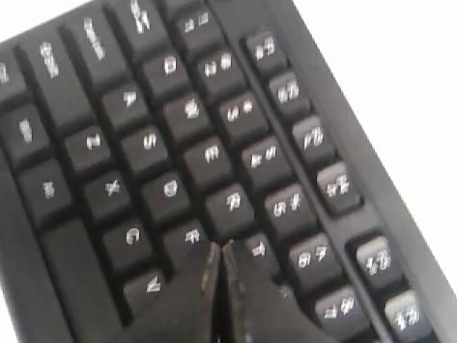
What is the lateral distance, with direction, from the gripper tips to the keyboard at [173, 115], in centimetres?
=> 1.6 cm to the left
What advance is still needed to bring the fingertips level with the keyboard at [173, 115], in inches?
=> approximately 2.9 in
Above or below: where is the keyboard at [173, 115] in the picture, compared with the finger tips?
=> above
